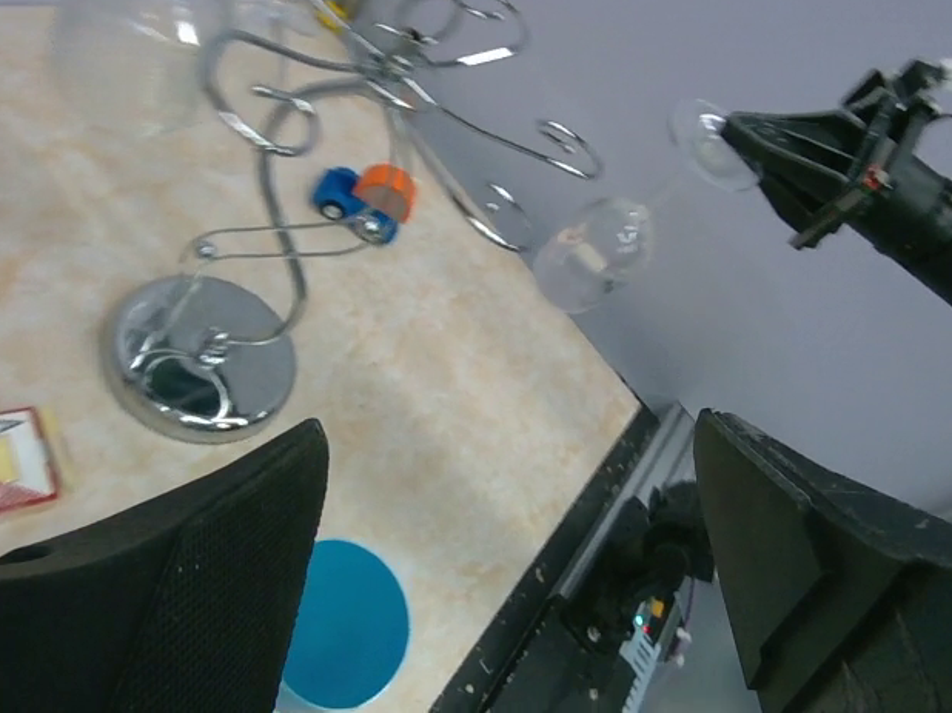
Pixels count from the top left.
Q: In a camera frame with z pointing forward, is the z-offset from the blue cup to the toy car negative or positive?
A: positive
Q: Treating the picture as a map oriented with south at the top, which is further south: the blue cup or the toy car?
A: the toy car
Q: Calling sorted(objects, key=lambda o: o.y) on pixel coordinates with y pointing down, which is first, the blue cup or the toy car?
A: the toy car
